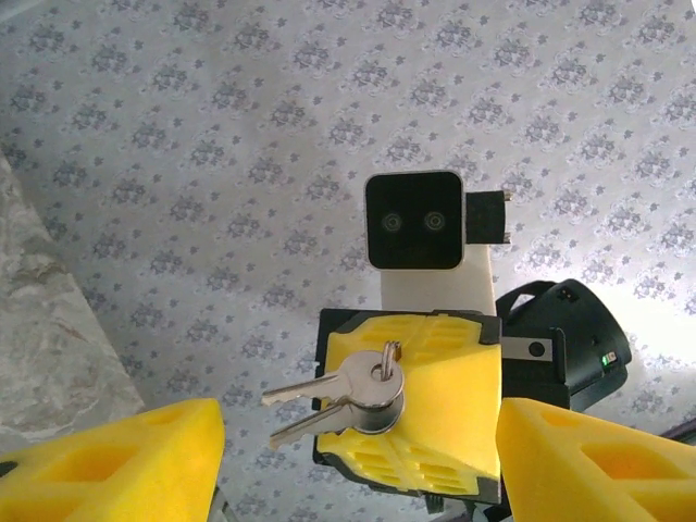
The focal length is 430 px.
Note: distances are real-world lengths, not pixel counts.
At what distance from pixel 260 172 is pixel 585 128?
1.521ft

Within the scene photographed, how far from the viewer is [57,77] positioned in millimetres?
588

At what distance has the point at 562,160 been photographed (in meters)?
0.602

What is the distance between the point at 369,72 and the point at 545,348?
539 millimetres

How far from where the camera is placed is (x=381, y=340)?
12.1cm

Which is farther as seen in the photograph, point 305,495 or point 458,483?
point 305,495

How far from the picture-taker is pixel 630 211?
0.609 m

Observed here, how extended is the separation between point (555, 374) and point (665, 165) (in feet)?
2.063

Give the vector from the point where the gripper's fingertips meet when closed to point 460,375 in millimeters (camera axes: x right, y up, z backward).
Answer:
(25, 8, -5)

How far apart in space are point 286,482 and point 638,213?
2.166 ft

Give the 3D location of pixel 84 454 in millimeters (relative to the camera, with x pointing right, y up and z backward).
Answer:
(-44, -32, -70)

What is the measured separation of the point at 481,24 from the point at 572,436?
0.640 meters

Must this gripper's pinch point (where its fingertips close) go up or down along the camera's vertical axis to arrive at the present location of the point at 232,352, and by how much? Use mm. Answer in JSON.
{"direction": "down", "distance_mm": 102}

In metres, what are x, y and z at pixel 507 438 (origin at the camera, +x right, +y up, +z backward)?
(0.033, -0.036, -0.087)

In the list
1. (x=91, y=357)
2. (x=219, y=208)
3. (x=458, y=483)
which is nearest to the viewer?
(x=458, y=483)

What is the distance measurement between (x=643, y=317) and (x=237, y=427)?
630mm

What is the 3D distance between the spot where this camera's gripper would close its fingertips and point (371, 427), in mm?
6

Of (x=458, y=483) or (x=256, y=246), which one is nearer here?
(x=458, y=483)

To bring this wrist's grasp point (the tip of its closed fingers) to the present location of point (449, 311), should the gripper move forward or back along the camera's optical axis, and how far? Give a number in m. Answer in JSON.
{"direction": "forward", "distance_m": 0.068}

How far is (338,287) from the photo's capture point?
62.6cm

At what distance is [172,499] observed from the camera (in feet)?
0.231

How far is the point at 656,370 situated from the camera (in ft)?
2.082

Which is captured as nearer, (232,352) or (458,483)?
(458,483)

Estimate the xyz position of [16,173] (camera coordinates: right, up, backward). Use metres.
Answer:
(-0.467, 0.124, -0.599)

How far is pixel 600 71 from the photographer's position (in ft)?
1.927

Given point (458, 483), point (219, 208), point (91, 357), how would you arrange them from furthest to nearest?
point (219, 208) → point (91, 357) → point (458, 483)

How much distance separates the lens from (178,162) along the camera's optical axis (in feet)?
1.977
